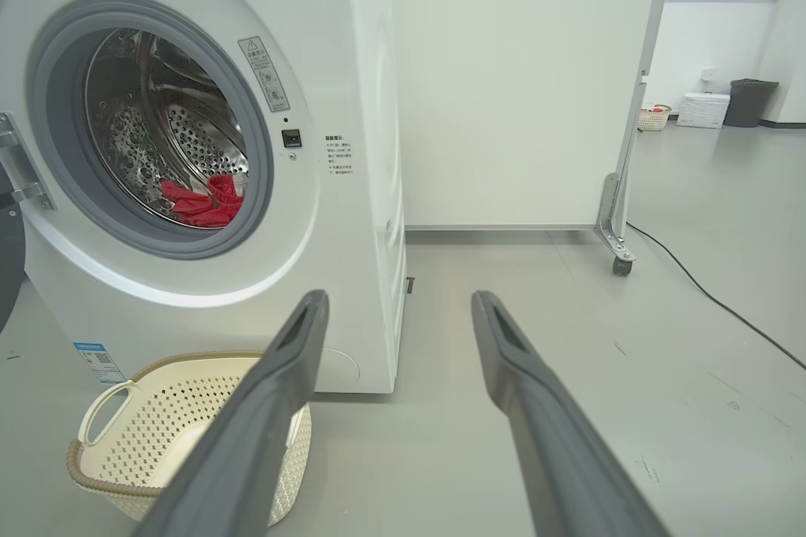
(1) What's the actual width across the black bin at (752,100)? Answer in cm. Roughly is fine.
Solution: 21 centimeters or so.
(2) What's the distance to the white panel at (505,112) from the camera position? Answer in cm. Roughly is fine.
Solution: I'd estimate 92 centimeters.
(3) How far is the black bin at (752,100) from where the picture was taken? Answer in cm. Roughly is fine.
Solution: It's roughly 216 centimeters from the lens.
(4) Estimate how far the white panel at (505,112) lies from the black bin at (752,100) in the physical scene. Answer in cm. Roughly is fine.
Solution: Looks like 247 centimeters.
